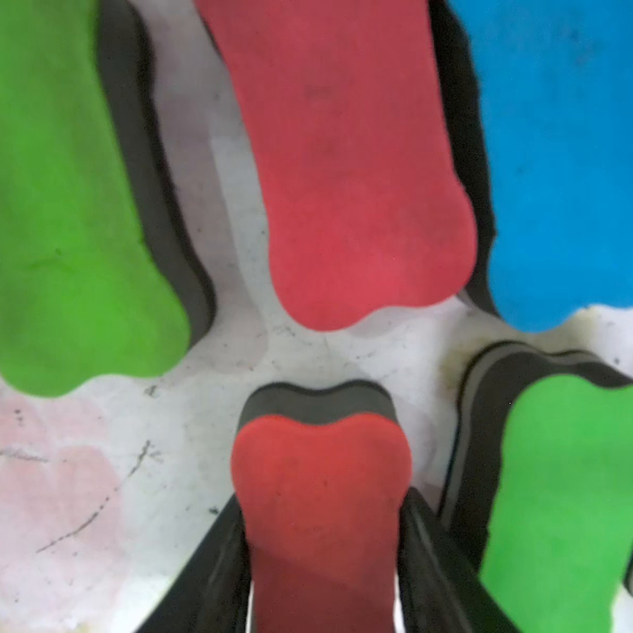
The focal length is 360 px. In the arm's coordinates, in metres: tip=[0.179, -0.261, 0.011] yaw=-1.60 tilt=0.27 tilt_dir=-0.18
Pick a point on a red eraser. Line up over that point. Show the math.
Red eraser: at (319, 481)
Going straight down, the gripper lands at: (325, 509)
Gap right in the image: about -0.002 m
Gap up in the image: about 0.022 m
Image right, in the arm's axes = (cos(yaw), sin(yaw)) = (cos(-1.60), sin(-1.60)) = (-0.029, -1.000)
Image up, in the arm's axes = (-sin(yaw), cos(yaw)) = (1.000, -0.029)
Move = gap right * image right + gap up * image up = -0.002 * (-0.029, -1.000) + 0.022 * (1.000, -0.029) = (0.022, 0.001) m
Goal = tip + move = (0.179, -0.261) + (0.022, 0.001) = (0.201, -0.260) m
Length of the move = sqrt(0.022^2 + 0.001^2) = 0.022 m
Already lined up (within 0.02 m)? 0.022 >= 0.02, so no
